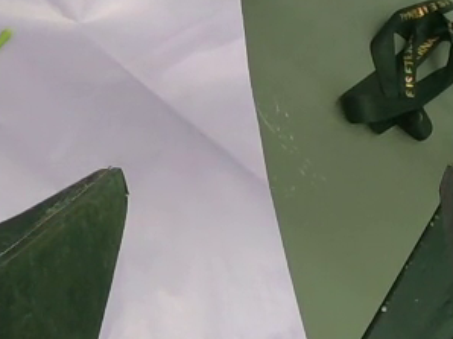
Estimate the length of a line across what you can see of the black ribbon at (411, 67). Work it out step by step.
Actual size ~ 9.3 cm
Edges: (371, 44), (446, 87)
Size in pixels = sqrt((446 - 371)**2 + (87 - 44)**2) = 86 px
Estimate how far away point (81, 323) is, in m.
0.12
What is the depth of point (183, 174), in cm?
44.7
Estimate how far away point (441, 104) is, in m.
0.63
